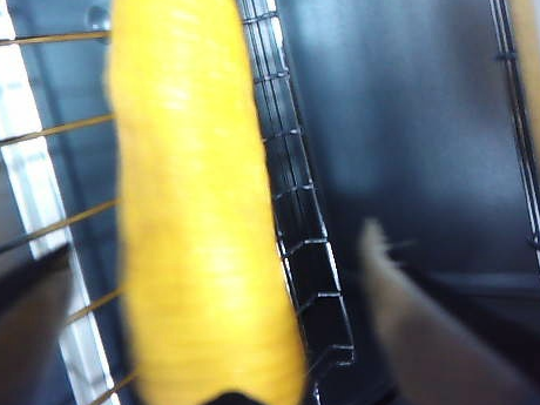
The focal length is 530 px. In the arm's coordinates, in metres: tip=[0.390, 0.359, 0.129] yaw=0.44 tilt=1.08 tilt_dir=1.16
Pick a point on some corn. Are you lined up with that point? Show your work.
Corn: pixel (197, 228)
Going straight down, the gripper lands at: (223, 256)
Gap right in the picture ≈ -0.013 m
Gap up in the picture ≈ 0.005 m
Picture right, in the arm's axes = (cos(yaw), sin(yaw)) = (cos(0.44), sin(0.44)) = (0.905, 0.426)
Picture up, in the arm's axes = (-sin(yaw), cos(yaw)) = (-0.426, 0.905)
Move = gap right * picture right + gap up * picture up = -0.013 * (0.905, 0.426) + 0.005 * (-0.426, 0.905) = (-0.014, -0.001) m
Target = tip + move = (0.390, 0.359) + (-0.014, -0.001) = (0.376, 0.358) m
Distance to move = sqrt((-0.014)^2 + (-0.001)^2) = 0.014 m
Lined up (within 0.02 m)? 0.014 < 0.02, so yes
